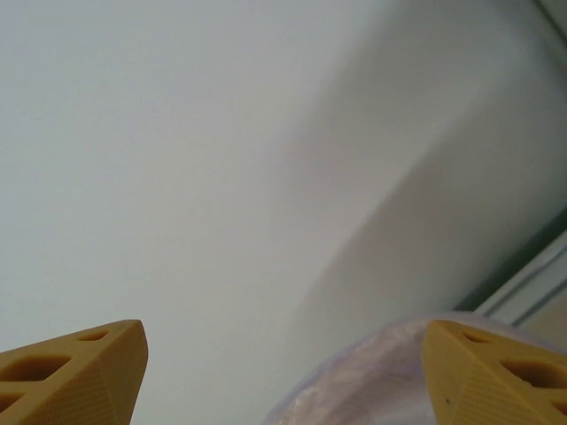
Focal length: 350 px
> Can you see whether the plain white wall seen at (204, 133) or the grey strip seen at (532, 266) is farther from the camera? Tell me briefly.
The grey strip, I'd say.
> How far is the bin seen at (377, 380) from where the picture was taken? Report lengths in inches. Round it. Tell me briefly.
Around 7 in.
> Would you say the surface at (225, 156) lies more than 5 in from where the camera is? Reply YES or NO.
YES
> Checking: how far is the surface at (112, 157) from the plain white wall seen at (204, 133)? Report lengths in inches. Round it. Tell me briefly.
approx 3 in
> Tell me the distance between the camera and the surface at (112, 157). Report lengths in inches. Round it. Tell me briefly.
Close to 12 in.
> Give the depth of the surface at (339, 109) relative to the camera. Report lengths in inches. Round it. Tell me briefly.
12 in.
